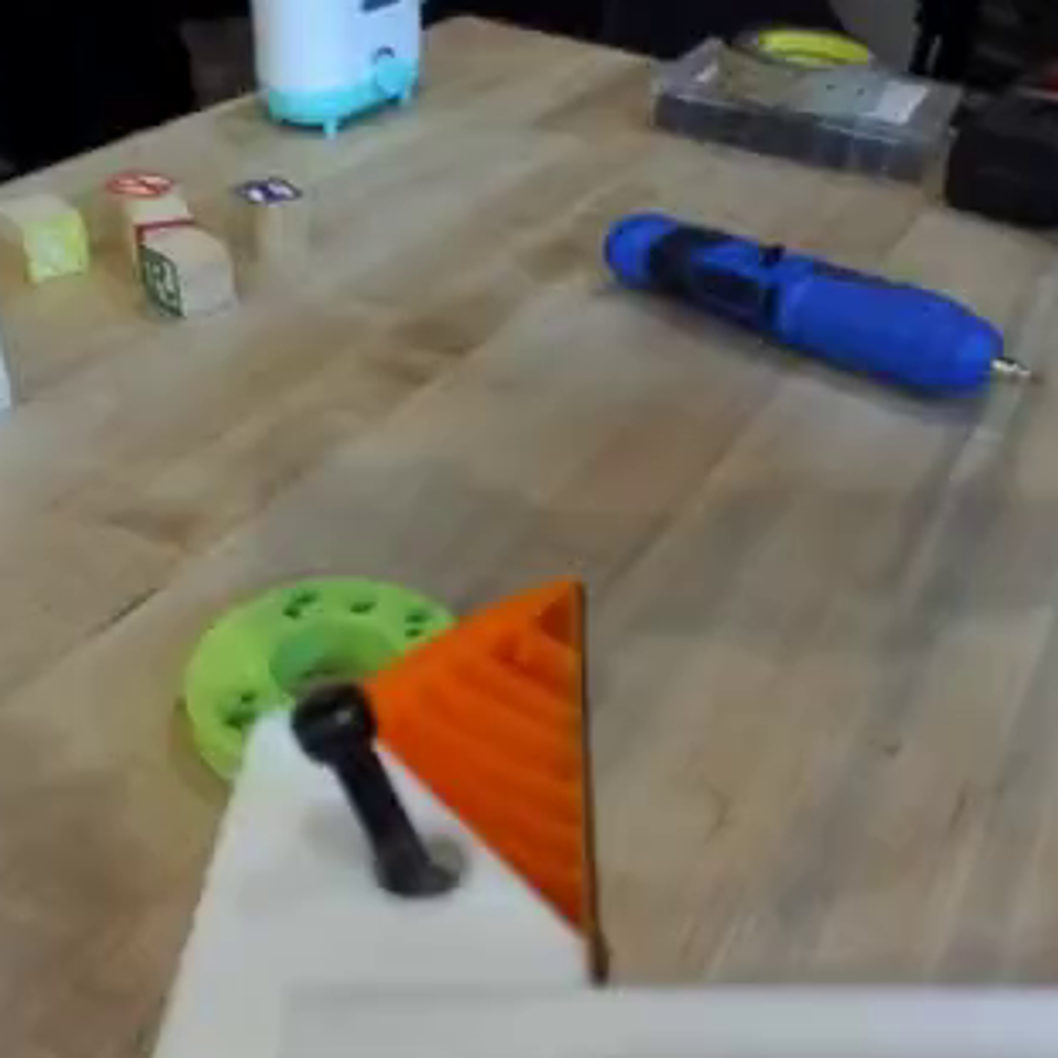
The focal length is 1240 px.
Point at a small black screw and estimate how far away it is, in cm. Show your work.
Location: (369, 784)
Edge pixels: (317, 689), (422, 895)
Size in the image = sqrt((422 - 317)**2 + (895 - 689)**2) = 231 px
True size ~ 2.5 cm
Depth = focal length * true size / size in the image = 1240 * 2.5 / 231 = 13.4 cm
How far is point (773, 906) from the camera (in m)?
0.346
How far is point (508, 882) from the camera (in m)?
0.139
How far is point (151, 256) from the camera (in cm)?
58.1
